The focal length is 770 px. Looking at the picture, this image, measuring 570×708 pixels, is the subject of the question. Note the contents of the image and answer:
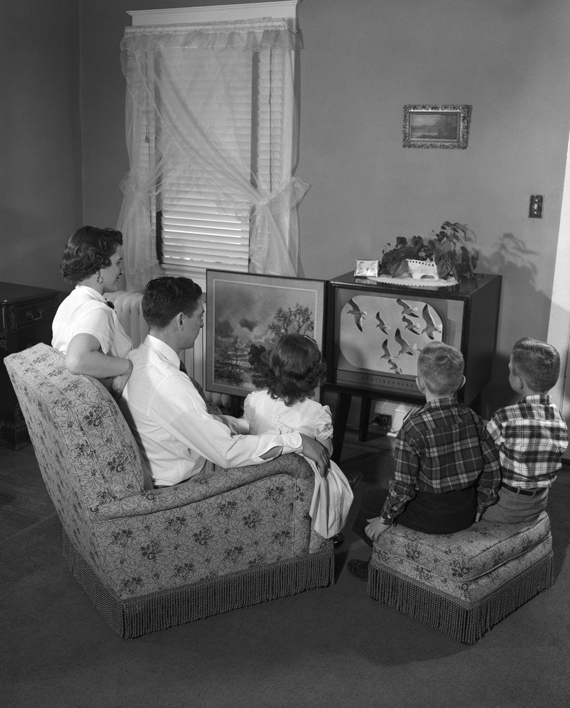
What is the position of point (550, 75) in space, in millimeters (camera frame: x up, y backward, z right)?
(1430, -3945, 1366)

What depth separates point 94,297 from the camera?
3.11 m

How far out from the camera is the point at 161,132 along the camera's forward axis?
5047 millimetres

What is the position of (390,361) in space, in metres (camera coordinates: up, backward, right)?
(-0.04, -3.96, 0.54)

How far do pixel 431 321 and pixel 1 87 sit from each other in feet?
9.97

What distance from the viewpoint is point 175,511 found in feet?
8.54

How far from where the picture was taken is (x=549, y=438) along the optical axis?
281 cm

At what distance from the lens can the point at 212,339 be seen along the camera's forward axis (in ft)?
14.2

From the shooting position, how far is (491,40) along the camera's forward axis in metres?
4.05

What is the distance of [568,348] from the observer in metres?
4.15

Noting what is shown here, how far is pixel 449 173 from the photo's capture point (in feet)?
14.1

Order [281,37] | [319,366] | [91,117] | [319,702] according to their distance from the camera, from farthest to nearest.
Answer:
[91,117] > [281,37] > [319,366] > [319,702]

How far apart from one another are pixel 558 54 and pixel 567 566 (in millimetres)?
2522

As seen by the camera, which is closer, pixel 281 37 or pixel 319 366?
pixel 319 366

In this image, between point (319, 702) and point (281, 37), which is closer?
point (319, 702)

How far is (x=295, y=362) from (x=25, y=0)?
3.37 meters

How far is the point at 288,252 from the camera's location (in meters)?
4.80

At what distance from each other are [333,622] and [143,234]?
10.5 ft

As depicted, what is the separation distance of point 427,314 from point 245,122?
5.97 feet

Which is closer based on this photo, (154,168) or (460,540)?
(460,540)

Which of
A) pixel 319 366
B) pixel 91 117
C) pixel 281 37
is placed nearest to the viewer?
pixel 319 366

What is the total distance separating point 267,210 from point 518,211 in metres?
1.52

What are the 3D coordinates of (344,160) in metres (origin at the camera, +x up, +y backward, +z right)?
(1.15, -4.57, 0.36)
